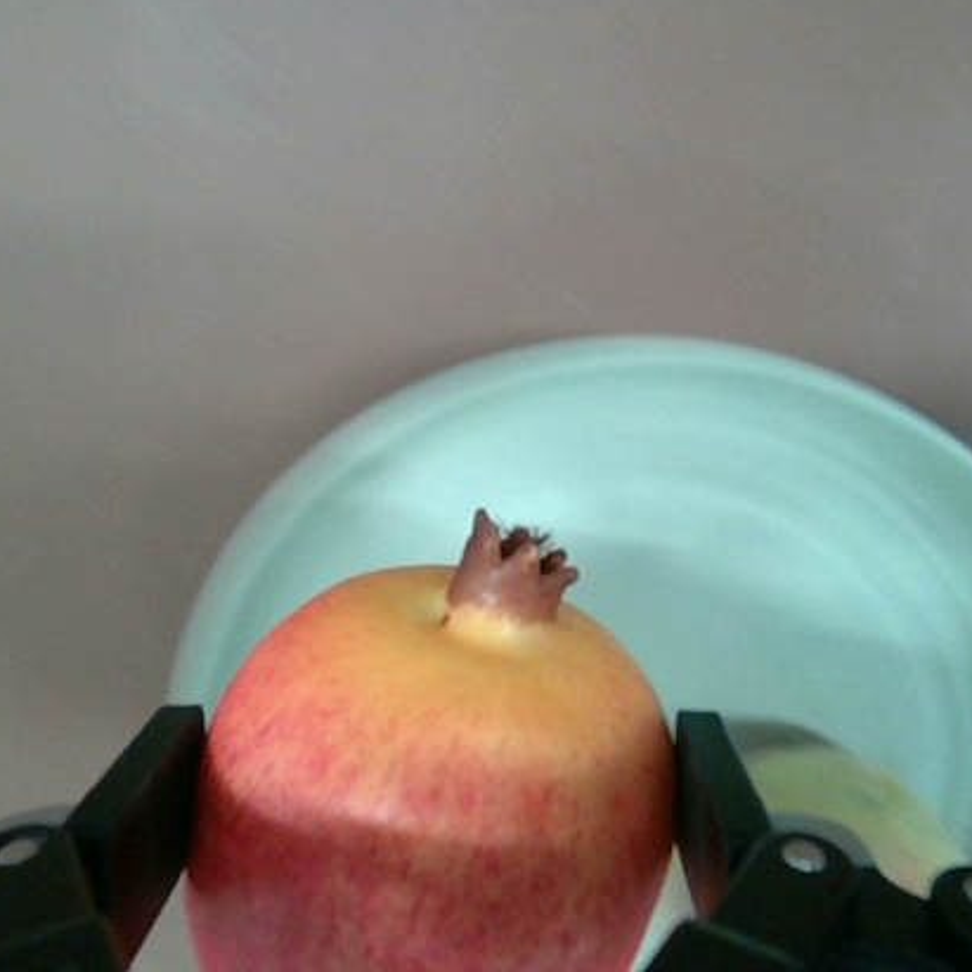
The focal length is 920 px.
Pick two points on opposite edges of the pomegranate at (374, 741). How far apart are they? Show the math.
Physical size ~ 7.0 cm
Edge pixels: (209, 741), (670, 741)
Size in pixels = 670 - 209 = 461 px
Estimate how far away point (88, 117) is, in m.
0.229
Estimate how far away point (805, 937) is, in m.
0.094
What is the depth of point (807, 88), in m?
0.209
